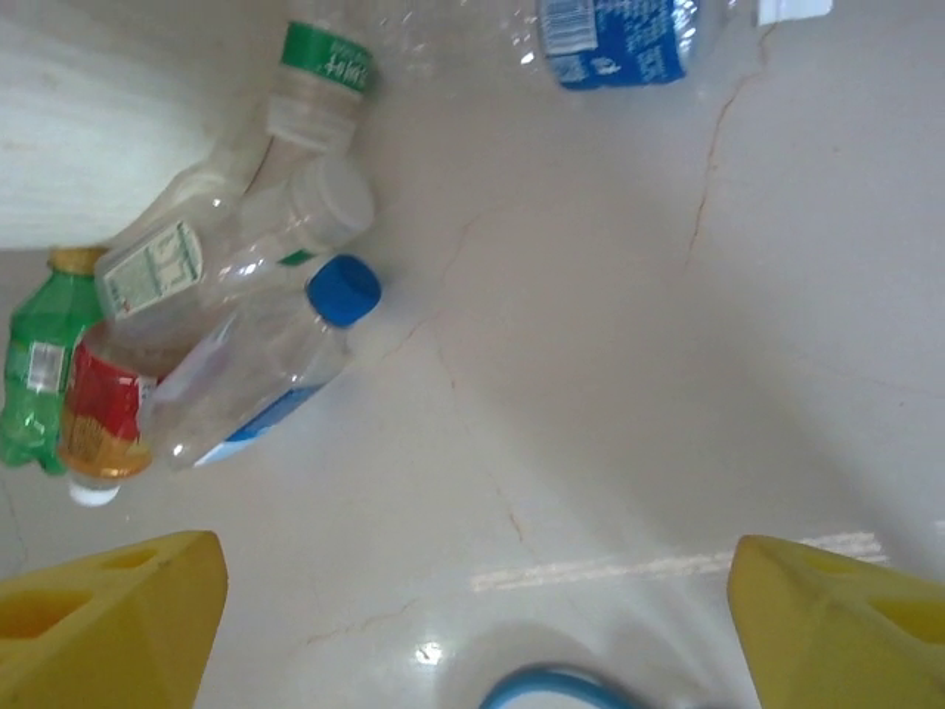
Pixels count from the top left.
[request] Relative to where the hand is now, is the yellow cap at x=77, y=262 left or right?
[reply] left
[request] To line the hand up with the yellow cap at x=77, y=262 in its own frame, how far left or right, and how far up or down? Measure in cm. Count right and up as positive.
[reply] (-24.6, -3.6)
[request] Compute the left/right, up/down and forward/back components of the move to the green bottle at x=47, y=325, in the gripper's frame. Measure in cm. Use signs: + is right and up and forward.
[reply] (-26.4, -7.1, 25.3)
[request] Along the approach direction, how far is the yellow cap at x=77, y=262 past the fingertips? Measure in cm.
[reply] 27.1
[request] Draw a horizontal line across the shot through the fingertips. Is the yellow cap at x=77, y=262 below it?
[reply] No
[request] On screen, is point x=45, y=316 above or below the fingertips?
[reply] Above
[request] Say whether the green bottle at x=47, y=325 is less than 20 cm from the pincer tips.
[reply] No
